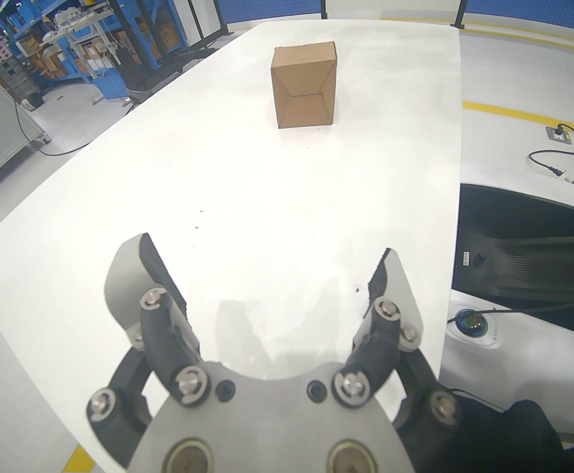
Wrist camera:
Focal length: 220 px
Relative to the camera, point (400, 217) sits at a depth of 21 cm.
From the camera's viewpoint, the closer of point (442, 313) and point (124, 182) is point (442, 313).
Taking depth into account, point (139, 205) and point (280, 111) are 23 cm apart.
The distance between the camera and point (200, 15) comes out to 270 cm.
Of the pair point (437, 392) and point (139, 205), the one farther out is point (139, 205).
By my estimate, point (280, 111) is 30 cm from the camera.
